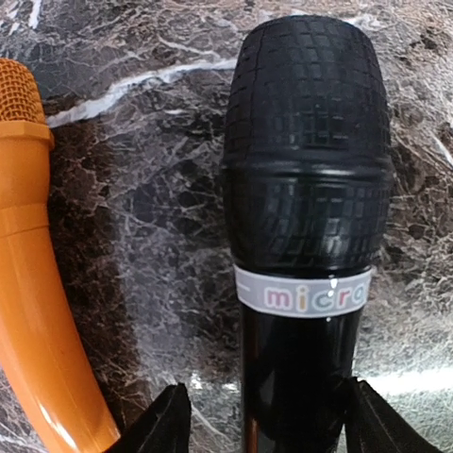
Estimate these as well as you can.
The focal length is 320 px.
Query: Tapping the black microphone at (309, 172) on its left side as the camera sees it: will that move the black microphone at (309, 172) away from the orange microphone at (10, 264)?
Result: yes
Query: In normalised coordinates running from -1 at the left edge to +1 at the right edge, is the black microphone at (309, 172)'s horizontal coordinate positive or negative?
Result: positive
